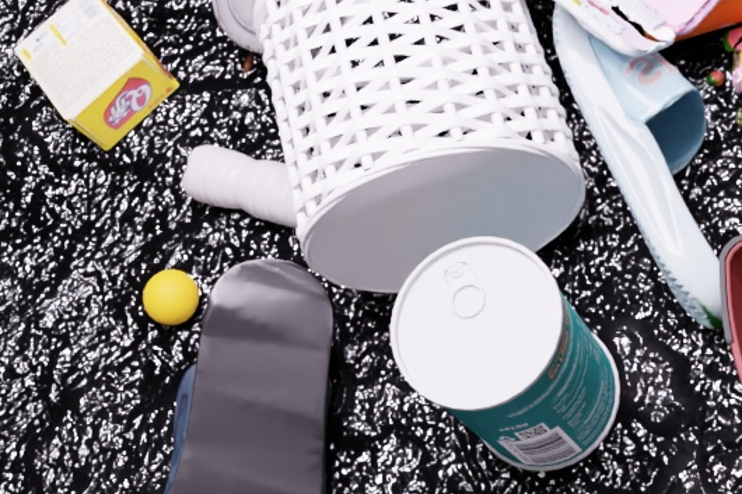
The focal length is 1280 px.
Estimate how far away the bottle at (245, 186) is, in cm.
95.3
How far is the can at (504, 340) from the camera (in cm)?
76.9
